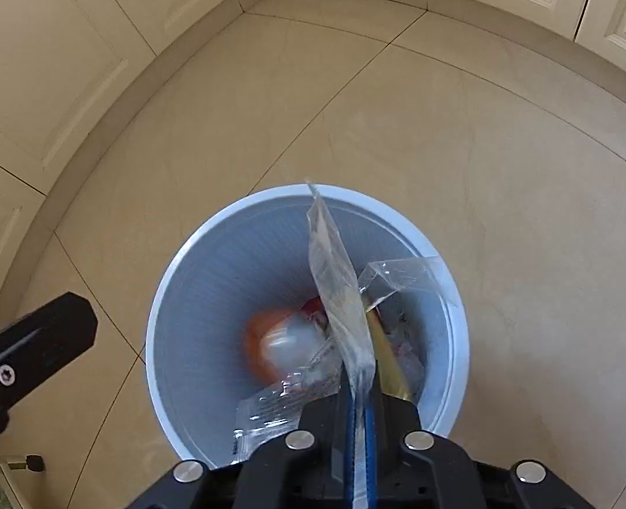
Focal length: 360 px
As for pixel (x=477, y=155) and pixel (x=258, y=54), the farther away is pixel (x=258, y=54).
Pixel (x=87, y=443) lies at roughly 21.4 in from the camera.
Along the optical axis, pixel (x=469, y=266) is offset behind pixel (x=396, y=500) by 16.1 in.
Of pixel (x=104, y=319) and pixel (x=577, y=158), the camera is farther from pixel (x=104, y=319).
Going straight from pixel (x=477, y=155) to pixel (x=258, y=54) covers 21.8 in.
